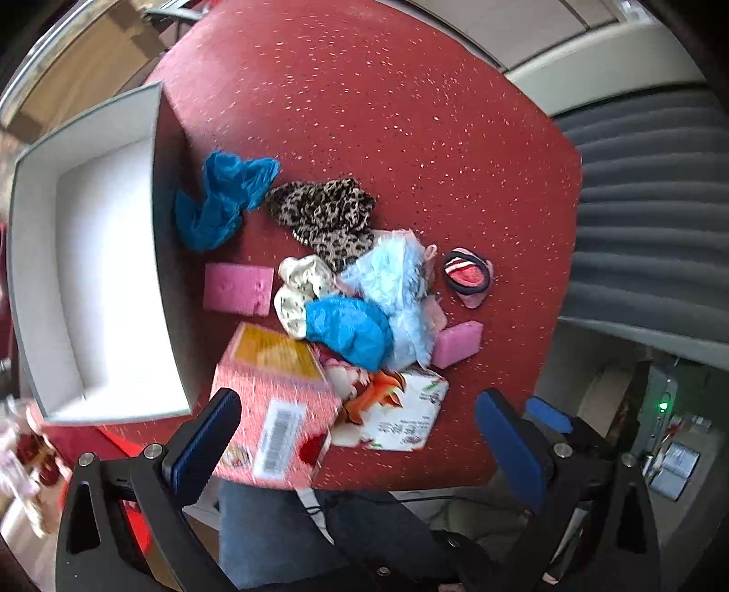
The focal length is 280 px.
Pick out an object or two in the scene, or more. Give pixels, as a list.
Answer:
- empty white box (105, 273)

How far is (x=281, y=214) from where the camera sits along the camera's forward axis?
0.251 metres

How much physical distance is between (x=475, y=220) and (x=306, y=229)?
22.2 cm

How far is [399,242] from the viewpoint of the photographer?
0.226 meters

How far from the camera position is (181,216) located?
203 mm

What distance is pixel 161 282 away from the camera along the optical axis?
166 mm

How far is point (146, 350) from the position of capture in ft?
0.536

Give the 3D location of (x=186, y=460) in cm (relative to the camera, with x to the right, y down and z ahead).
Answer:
(-5.0, 4.3, 6.1)

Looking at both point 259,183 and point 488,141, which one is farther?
point 488,141

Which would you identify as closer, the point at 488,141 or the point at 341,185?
the point at 341,185

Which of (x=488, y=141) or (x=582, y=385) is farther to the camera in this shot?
(x=582, y=385)

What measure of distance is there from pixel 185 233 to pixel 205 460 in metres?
0.210

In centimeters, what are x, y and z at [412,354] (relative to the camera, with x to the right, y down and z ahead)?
(5.3, 4.3, 26.8)

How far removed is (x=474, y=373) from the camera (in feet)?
1.226

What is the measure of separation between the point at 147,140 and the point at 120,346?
15.9cm

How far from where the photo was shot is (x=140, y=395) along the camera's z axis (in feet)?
0.538

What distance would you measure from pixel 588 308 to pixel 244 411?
34.48 inches

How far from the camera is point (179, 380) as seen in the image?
17.6cm
